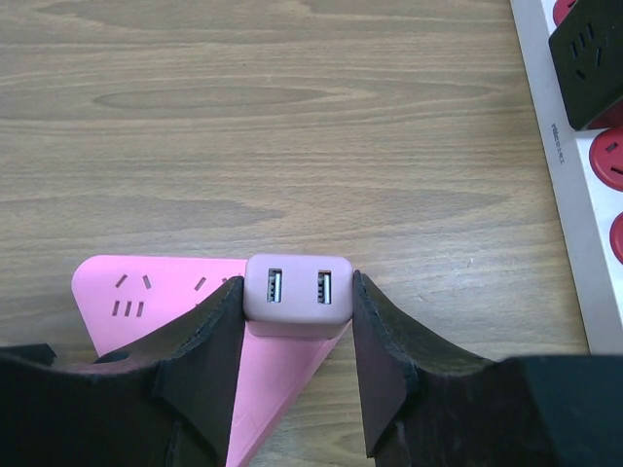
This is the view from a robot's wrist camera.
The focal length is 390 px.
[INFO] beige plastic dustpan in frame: No.
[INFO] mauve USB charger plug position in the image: (297, 290)
